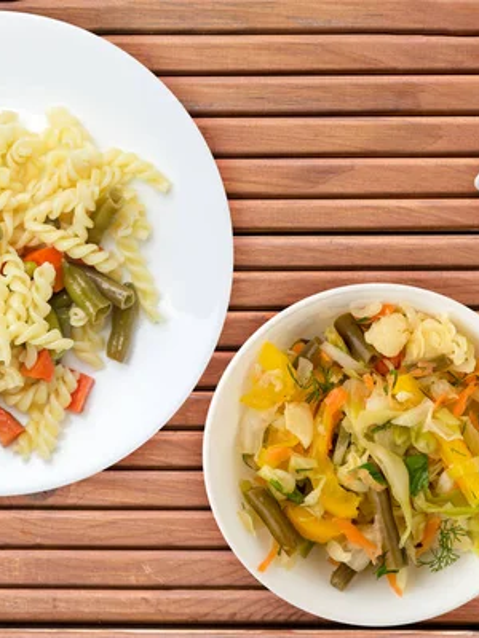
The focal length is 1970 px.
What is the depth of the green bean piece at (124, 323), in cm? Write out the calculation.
Opposite edges: (131, 284), (115, 361)
True size ≈ 4.2 cm
Size in pixels = sqrt((131 - 115)^2 + (361 - 284)^2) = 79 px
Depth = focal length * true size / size in pixels = 1970 * 4.2 / 79 = 104.7 cm
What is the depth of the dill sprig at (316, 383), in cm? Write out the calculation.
Opposite edges: (295, 380), (339, 380)
True size ≈ 2.3 cm
Size in pixels = 339 - 295 = 44 px
Depth = focal length * true size / size in pixels = 1970 * 2.3 / 44 = 103.0 cm
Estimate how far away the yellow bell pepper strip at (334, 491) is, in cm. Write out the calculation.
Opposite edges: (318, 474), (356, 516)
True size ≈ 2.9 cm
Size in pixels = sqrt((356 - 318)^2 + (516 - 474)^2) = 57 px
Depth = focal length * true size / size in pixels = 1970 * 2.9 / 57 = 100.2 cm
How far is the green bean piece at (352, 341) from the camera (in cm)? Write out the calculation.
Opposite edges: (341, 315), (370, 363)
True size ≈ 2.9 cm
Size in pixels = sqrt((370 - 341)^2 + (363 - 315)^2) = 56 px
Depth = focal length * true size / size in pixels = 1970 * 2.9 / 56 = 102.0 cm
